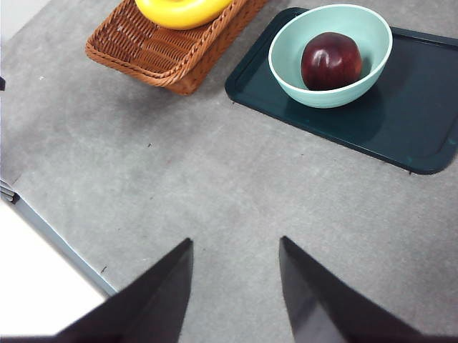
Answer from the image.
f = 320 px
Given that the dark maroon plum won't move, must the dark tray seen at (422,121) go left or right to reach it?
Left

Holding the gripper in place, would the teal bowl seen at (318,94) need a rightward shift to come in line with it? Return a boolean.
False

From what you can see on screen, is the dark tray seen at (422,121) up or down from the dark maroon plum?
Down

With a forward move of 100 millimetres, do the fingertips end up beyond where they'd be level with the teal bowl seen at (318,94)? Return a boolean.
False

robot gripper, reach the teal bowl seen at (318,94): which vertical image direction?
Up

